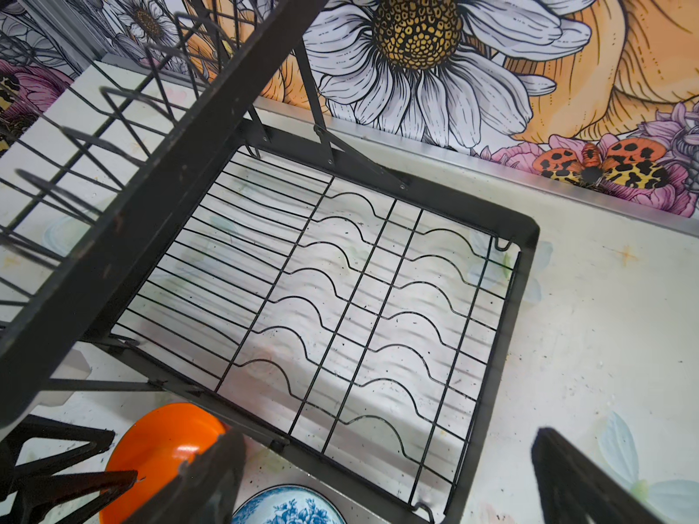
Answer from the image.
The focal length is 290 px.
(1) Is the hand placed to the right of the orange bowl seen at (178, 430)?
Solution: yes
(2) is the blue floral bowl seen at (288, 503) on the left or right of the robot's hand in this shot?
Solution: left
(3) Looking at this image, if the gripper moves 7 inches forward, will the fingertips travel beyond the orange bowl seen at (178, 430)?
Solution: yes
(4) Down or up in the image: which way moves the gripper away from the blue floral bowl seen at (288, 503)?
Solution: up
